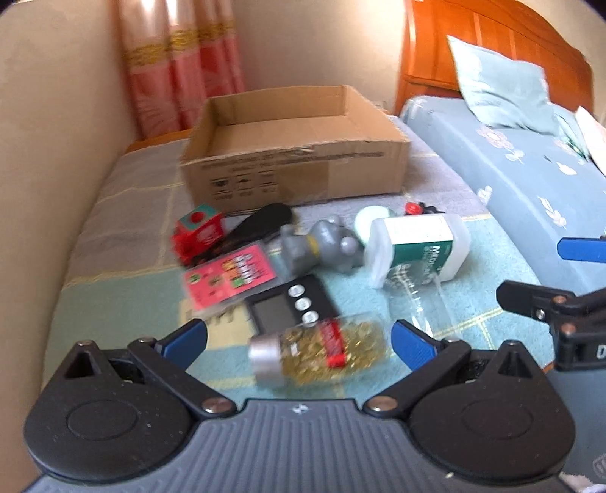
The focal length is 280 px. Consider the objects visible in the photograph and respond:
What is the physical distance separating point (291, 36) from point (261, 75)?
0.686 ft

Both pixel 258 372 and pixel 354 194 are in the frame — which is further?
pixel 354 194

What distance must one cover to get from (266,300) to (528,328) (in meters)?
0.267

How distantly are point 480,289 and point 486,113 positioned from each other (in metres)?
0.976

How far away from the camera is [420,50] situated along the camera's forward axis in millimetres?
814

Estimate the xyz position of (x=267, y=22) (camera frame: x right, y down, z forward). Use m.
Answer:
(-0.125, -0.901, 0.813)

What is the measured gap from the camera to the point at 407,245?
20.7cm

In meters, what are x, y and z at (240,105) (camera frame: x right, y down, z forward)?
(-0.104, -0.260, 0.438)

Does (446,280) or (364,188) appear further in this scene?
(364,188)

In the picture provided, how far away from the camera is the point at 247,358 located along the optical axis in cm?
21.3

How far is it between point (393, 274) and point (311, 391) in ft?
0.376

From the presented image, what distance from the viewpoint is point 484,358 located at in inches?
3.10

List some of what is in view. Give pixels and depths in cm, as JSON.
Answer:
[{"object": "black timer", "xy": [290, 305], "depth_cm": 23.4}, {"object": "empty cardboard box", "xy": [295, 167], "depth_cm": 28.4}, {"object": "desk", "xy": [114, 235], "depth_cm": 29.5}, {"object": "capsule bottle", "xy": [318, 351], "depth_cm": 17.3}]

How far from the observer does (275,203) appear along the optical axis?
313 mm

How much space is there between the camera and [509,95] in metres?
0.810

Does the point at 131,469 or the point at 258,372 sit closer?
the point at 131,469

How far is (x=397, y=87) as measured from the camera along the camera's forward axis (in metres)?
1.016

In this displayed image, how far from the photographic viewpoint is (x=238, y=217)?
0.315 m
